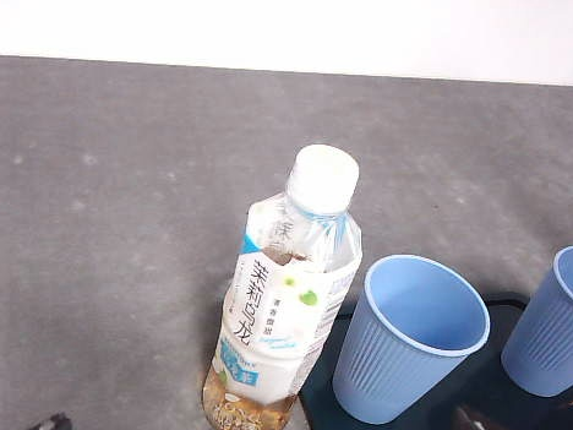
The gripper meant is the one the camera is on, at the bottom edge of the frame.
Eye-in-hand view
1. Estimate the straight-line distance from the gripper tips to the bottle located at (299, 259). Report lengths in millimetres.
around 148 millimetres
